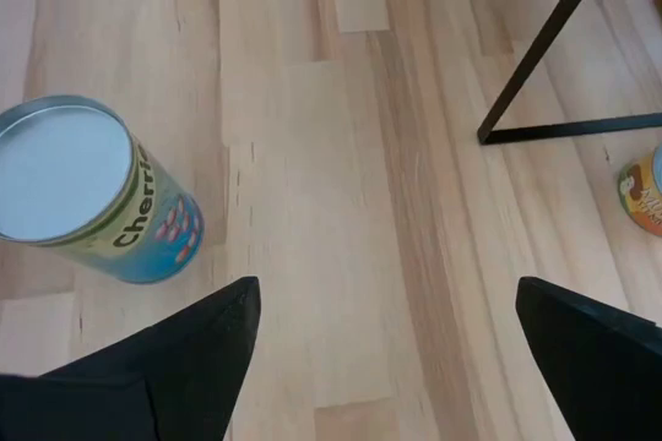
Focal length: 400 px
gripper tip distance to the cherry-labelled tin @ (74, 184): 14.2 cm
